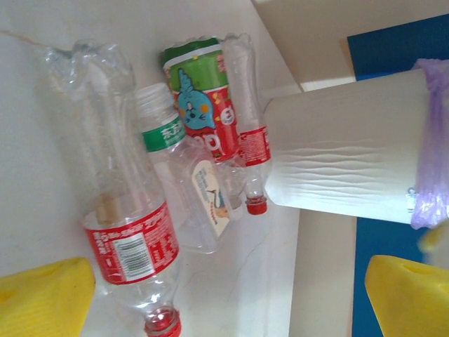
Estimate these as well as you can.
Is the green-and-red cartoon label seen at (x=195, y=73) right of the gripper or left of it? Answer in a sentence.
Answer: Relative to my fingers, the green-and-red cartoon label seen at (x=195, y=73) is on my left.
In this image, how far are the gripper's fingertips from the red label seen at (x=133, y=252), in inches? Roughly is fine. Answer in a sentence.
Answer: Measured at the fingertips, my distance to the red label seen at (x=133, y=252) is 5 inches.
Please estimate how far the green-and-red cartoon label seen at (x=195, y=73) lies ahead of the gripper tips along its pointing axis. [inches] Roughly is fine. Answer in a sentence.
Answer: Looking down the gripper's axis, the fingertips are behind the green-and-red cartoon label seen at (x=195, y=73) by 8 inches.
